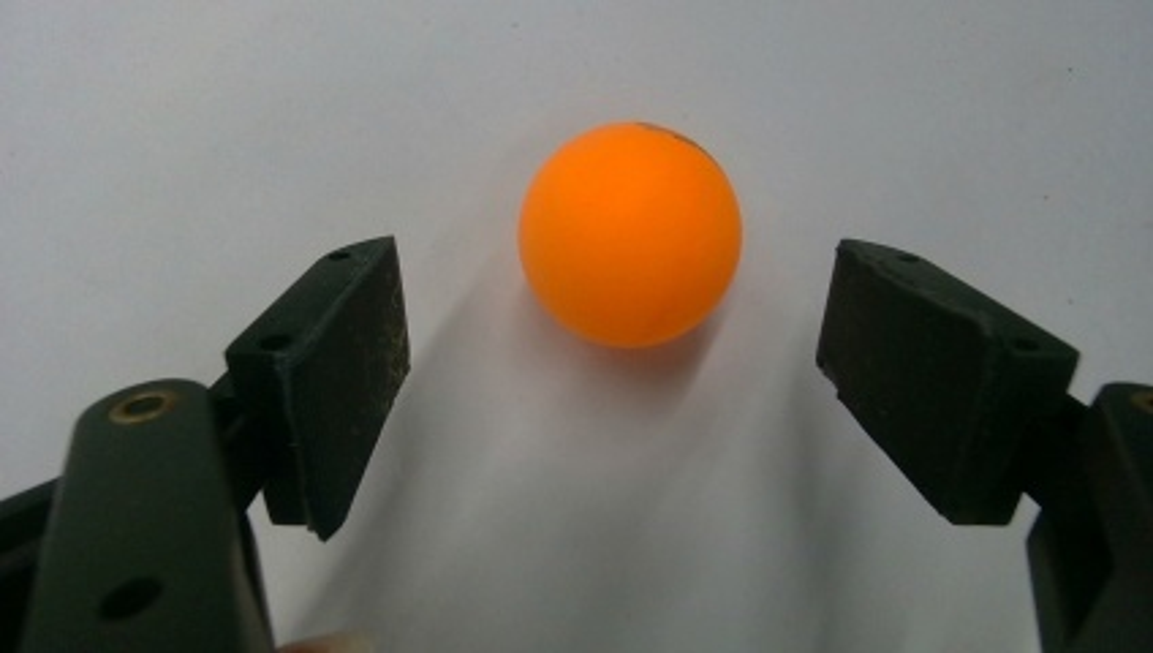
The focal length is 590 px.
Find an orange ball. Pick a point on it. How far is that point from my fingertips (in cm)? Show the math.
Where the fingertips would meet: pixel (602, 301), depth ≈ 10.8 cm
Orange ball: pixel (629, 213), depth ≈ 9.0 cm
Ahead = object depth - fingertip depth = 9.0 - 10.8 = -1.8 cm
Right of the fingertips ≈ 0.3 cm
Down from the fingertips ≈ -1.3 cm
Straight-line distance = √(ahead² + right² + down²) = √((-1.8)² + 0.3² + (-1.3)²) = 2.2 cm
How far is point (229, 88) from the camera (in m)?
0.136
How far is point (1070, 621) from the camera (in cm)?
6.5
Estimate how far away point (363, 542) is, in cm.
10.4
